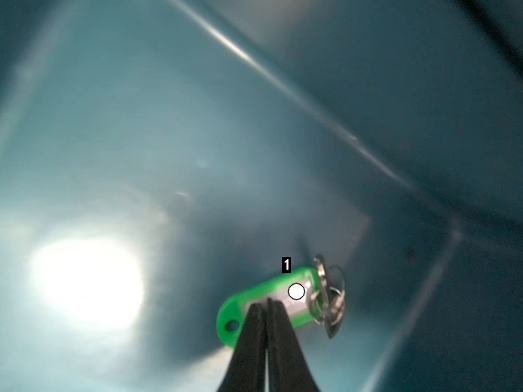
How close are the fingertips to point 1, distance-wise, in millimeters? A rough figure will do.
24
